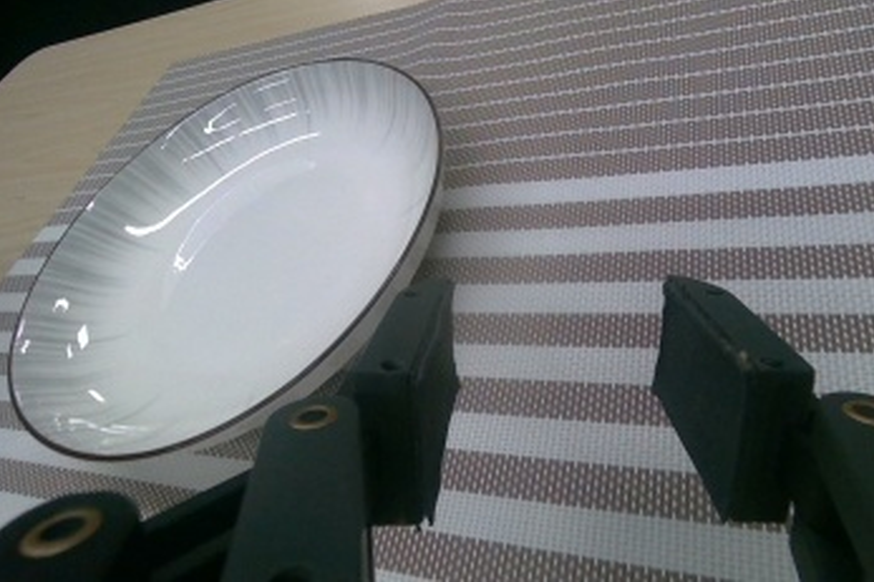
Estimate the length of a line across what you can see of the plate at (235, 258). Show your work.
Real span ≈ 17.3 cm
Opposite edges: (23, 422), (435, 114)
Span in pixels = √((435 - 23)² + (422 - 114)²) = 514 px
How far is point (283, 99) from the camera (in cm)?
25.7
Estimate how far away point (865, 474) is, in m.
0.05
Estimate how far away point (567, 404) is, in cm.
15.9
